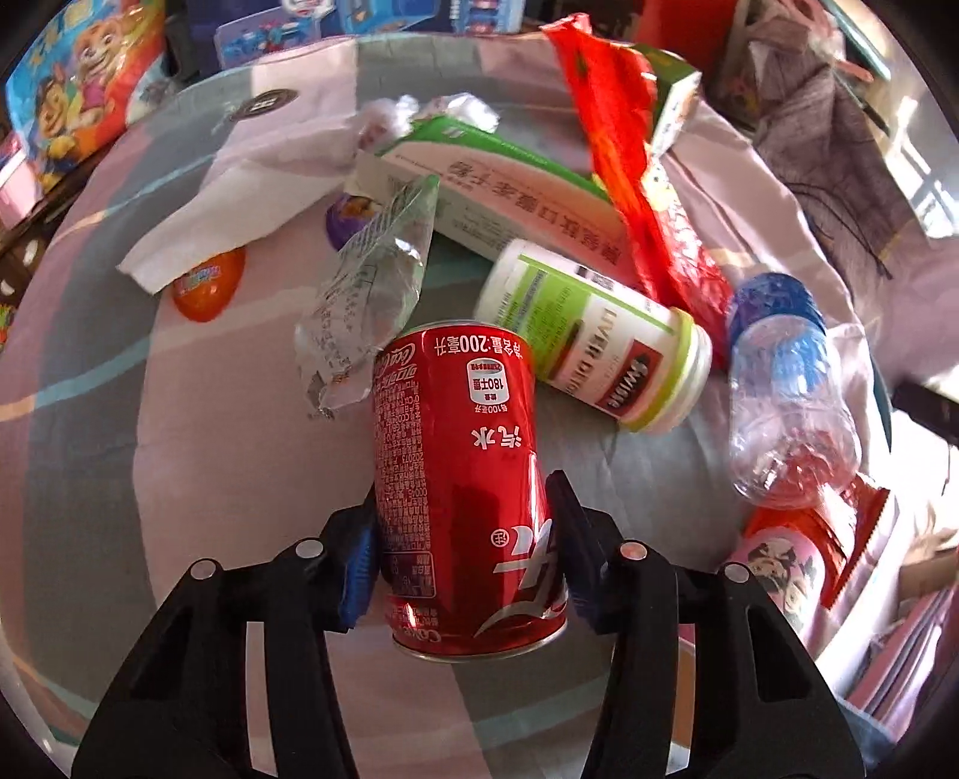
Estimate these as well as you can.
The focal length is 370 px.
To grasp the red cola can, the gripper must open about 4.7 cm.
Of the green-white box and the tissue, the more distant from the viewpoint is the tissue.
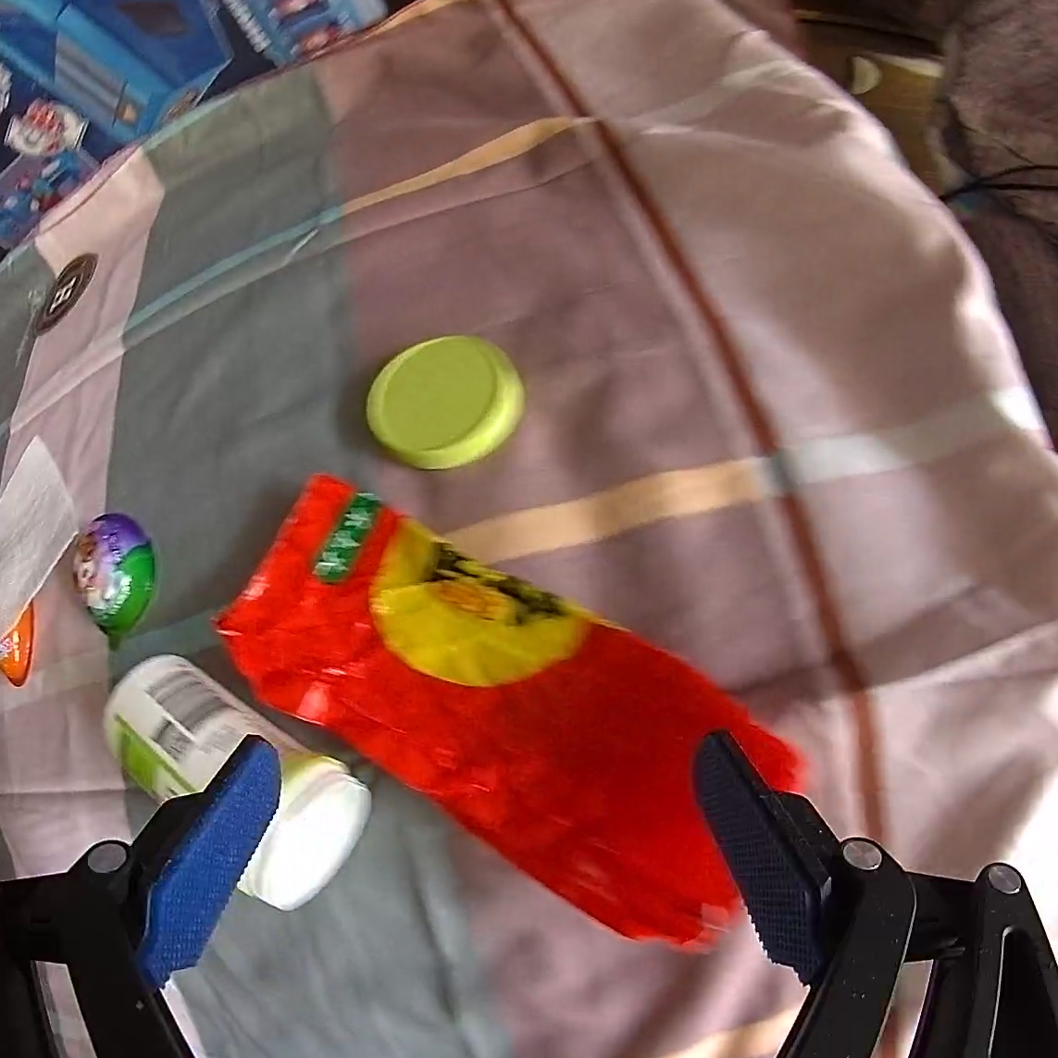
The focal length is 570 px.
To grasp the lid, the gripper must open about 5.9 cm.
Of the bottle and the lid, the more distant from the viewpoint is the lid.
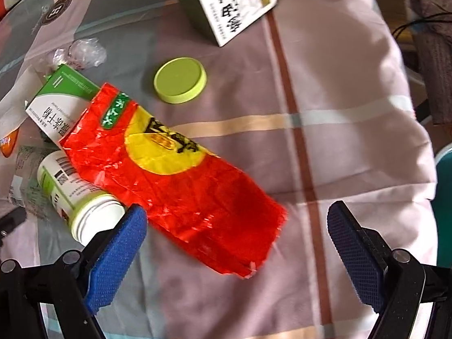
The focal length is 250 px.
To grasp the green lid, the gripper must open about 5.7 cm.
Of the green lid and the red bag, the more distant from the viewpoint is the green lid.
